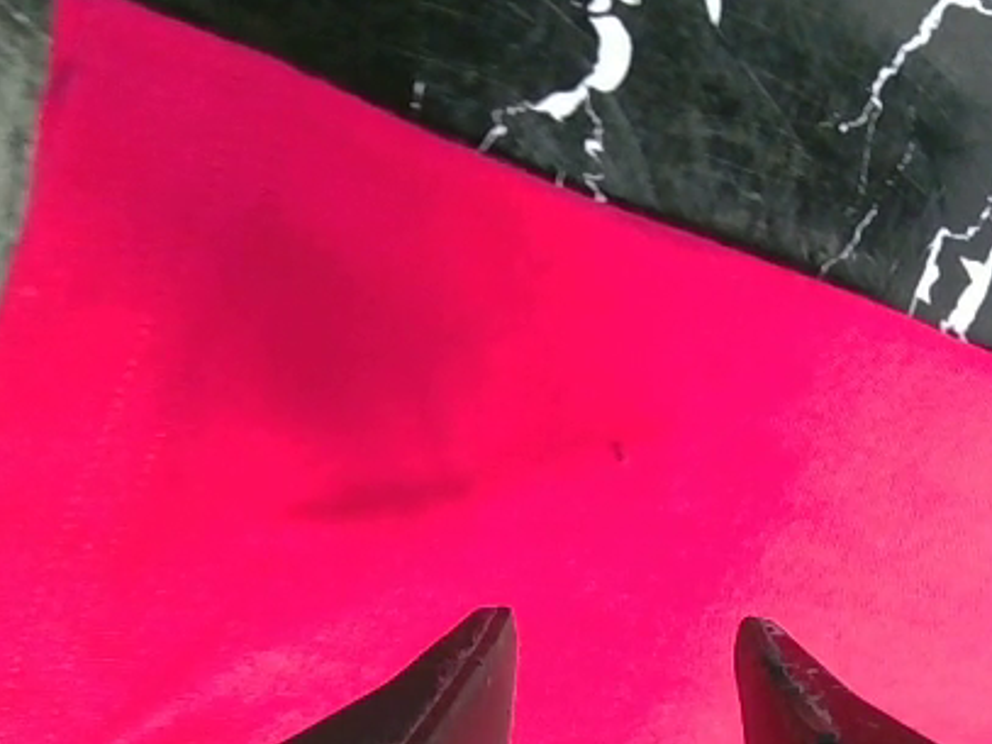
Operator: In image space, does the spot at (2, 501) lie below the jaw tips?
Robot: No.
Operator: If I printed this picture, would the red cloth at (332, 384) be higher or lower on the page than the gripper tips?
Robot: Higher.
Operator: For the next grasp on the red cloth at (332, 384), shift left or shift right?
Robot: Left.
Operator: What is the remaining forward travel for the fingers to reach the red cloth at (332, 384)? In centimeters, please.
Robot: About 2.5 centimeters.
